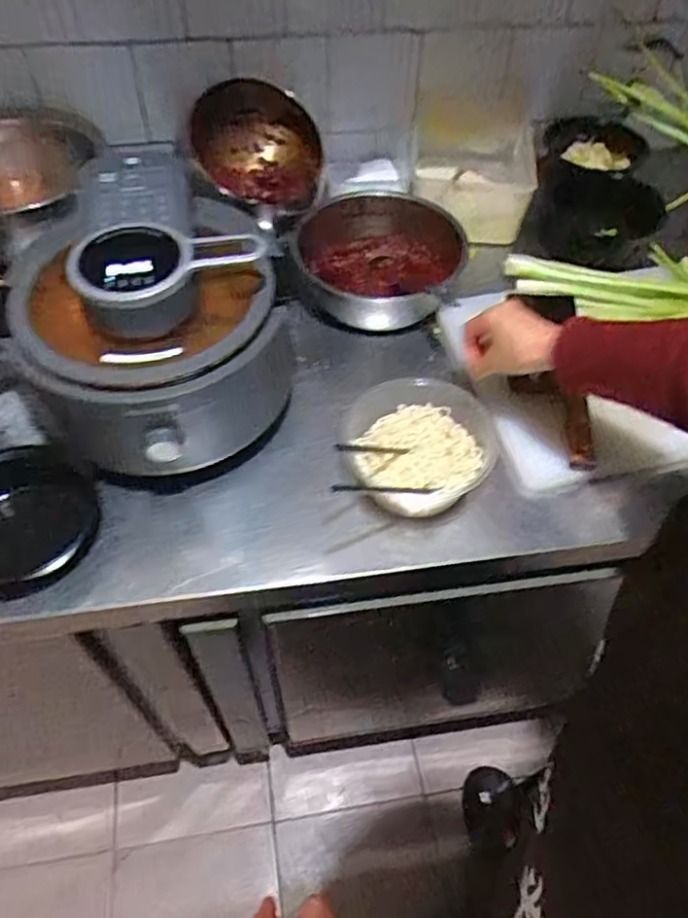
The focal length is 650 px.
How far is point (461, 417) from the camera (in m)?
0.70
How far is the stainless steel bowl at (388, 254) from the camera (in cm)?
92.9
